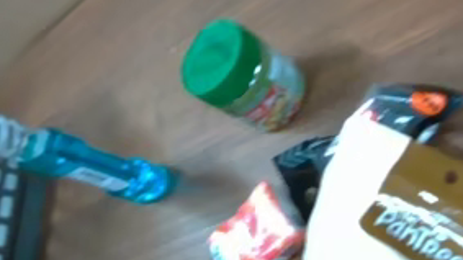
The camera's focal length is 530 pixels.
In pixel coordinates with the origin at the top-left and y increasing downward, which has the larger y value: the green-lidded jar or the bottle at (49,152)?
Answer: The bottle.
If a loop walks image rows from top to bottom, which of the green-lidded jar or the bottle at (49,152) does it hit first?
Answer: The green-lidded jar.
If a pointer moved straight across the picture from left to right, would it pass the green-lidded jar before the bottle at (49,152)?
Answer: No.
Suppose the robot picks up the green-lidded jar, then the bottle at (49,152). Which way does its hand move between the picks, left or right?
Answer: Left.
